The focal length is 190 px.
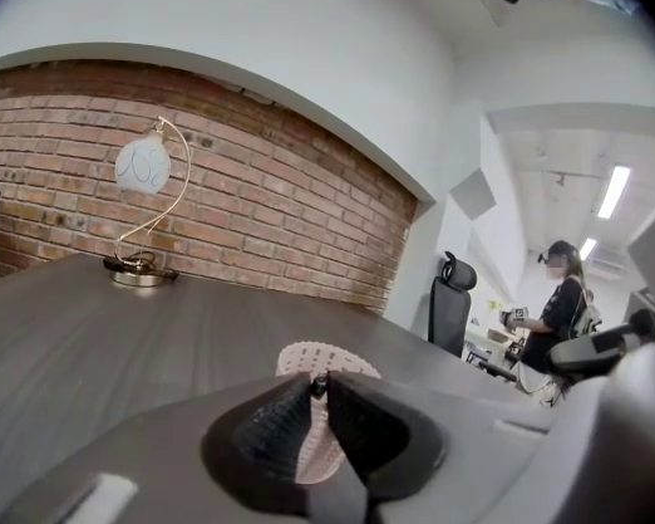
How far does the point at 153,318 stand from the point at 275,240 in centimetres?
48.0

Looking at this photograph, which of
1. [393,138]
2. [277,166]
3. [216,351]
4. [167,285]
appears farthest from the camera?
[393,138]

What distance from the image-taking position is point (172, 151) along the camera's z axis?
0.444 m

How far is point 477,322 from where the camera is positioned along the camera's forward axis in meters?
2.128

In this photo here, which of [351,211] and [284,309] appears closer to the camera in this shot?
[284,309]

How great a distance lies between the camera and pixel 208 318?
12.47 inches

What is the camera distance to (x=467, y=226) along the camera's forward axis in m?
1.078

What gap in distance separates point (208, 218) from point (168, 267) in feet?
0.682

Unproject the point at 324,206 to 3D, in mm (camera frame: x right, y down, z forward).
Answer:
(-11, -224, 756)

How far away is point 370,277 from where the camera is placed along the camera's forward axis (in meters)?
0.953

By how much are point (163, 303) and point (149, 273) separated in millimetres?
128

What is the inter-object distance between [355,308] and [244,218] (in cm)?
58.7

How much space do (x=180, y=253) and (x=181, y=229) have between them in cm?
7.7

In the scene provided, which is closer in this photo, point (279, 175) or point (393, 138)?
point (279, 175)

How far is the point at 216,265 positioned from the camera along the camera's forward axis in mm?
574

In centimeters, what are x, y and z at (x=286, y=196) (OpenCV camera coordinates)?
(-14.6, -24.2, 67.0)

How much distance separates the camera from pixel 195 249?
53.0 centimetres

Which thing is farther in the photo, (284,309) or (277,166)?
(277,166)

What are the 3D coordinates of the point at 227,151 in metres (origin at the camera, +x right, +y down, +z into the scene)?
(-0.321, -0.374, 0.537)

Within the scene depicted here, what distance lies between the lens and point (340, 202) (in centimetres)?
79.4

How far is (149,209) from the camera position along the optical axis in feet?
1.433

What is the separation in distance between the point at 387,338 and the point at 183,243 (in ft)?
2.327

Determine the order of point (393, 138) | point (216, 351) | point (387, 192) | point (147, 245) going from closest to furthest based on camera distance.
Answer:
point (216, 351), point (147, 245), point (393, 138), point (387, 192)
